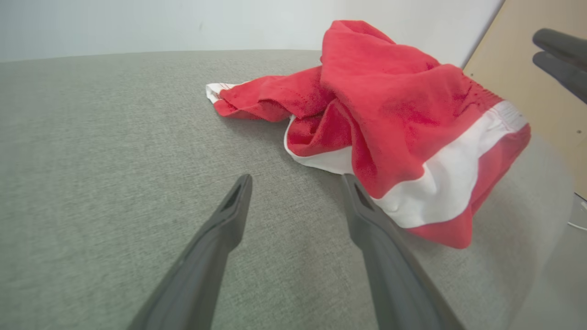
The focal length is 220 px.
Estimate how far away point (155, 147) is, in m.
0.161
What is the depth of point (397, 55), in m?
0.167
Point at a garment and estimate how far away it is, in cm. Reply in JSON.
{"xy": [398, 123], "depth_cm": 13.4}
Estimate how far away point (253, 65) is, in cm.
30.8
